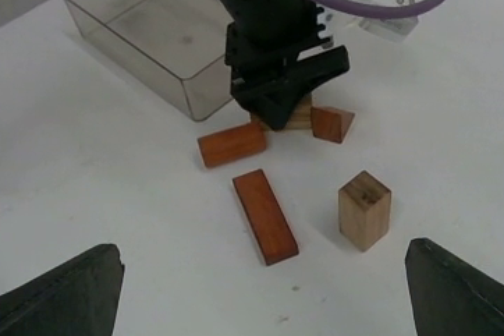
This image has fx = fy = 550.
Measured from the fingertips, the longer reddish-brown bar at column 272, row 232 is 31.0 centimetres away.
For the fingertips to be even with the plain tan block at column 365, row 198, the arm must advance 17.5 centimetres.
